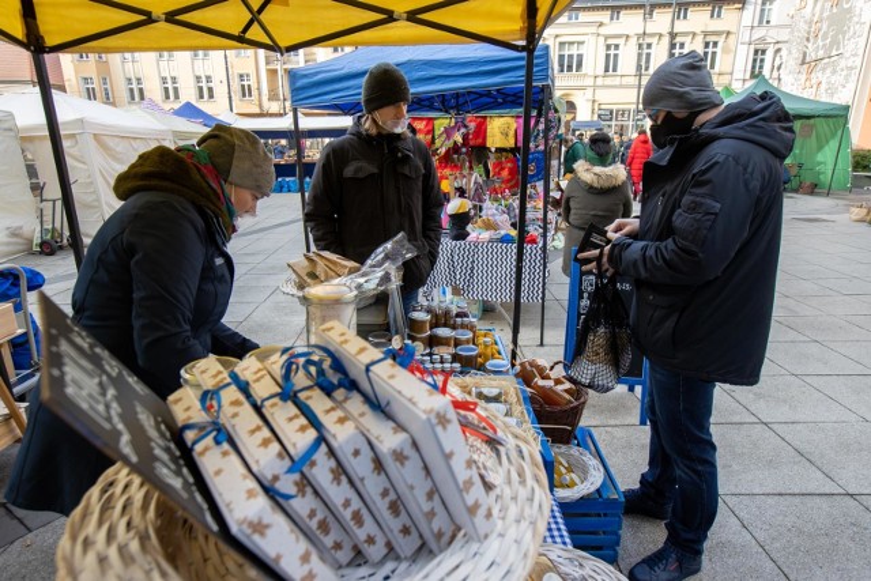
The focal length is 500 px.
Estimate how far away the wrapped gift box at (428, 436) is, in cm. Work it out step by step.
Edge pixels: (329, 322), (489, 532)
True span: about 39.5 cm
Span in the image = sqrt((489 - 329)^2 + (532 - 322)^2) = 264 px
Depth = focal length * true span / span in the image = 500 * 39.5 / 264 = 74.8 cm
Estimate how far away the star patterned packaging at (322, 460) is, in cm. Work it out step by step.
Edge pixels: (244, 360), (384, 556)
True span: about 36.0 cm
Span in the image = sqrt((384 - 244)^2 + (556 - 360)^2) = 241 px
Depth = focal length * true span / span in the image = 500 * 36.0 / 241 = 74.7 cm
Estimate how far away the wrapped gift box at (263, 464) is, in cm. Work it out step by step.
Edge pixels: (198, 360), (346, 564)
True span: about 37.3 cm
Span in the image = sqrt((346 - 198)^2 + (564 - 360)^2) = 252 px
Depth = focal length * true span / span in the image = 500 * 37.3 / 252 = 74.0 cm
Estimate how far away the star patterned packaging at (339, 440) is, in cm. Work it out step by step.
Edge pixels: (279, 354), (417, 551)
True span: about 36.0 cm
Span in the image = sqrt((417 - 279)^2 + (551 - 354)^2) = 241 px
Depth = focal length * true span / span in the image = 500 * 36.0 / 241 = 74.7 cm
